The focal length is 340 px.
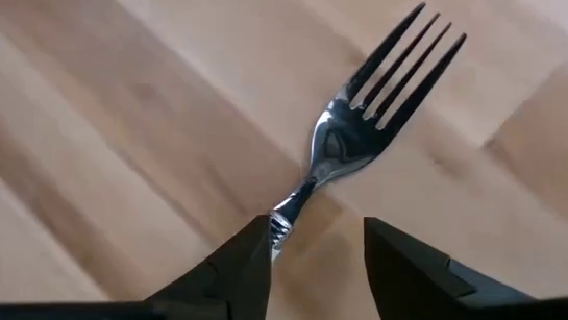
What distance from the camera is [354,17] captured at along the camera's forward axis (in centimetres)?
11.3

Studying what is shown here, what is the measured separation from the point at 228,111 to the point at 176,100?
2.0 cm

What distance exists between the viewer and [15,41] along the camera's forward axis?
0.437 feet

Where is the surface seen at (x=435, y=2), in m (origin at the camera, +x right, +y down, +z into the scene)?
(0.049, -0.051, 0.109)

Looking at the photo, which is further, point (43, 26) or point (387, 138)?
point (43, 26)

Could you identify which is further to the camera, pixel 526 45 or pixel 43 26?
pixel 43 26

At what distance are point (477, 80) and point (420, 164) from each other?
0.104 ft

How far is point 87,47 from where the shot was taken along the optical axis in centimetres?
12.8

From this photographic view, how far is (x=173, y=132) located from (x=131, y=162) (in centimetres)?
1.9

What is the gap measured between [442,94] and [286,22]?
0.057 metres

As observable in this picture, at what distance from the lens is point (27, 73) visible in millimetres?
132

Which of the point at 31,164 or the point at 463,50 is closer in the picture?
the point at 463,50

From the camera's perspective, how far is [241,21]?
11.9 cm

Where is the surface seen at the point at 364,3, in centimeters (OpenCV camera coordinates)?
(2.7, -5.2, 11.3)

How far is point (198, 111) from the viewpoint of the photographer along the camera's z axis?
0.121 metres

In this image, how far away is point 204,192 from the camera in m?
0.119

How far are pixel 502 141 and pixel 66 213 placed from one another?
15.5 centimetres

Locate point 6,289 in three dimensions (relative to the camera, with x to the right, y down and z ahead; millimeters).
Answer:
(-109, 51, 131)

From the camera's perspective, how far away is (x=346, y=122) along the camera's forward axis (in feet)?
0.368

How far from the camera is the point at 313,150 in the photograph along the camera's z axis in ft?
0.371

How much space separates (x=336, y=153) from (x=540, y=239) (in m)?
0.069
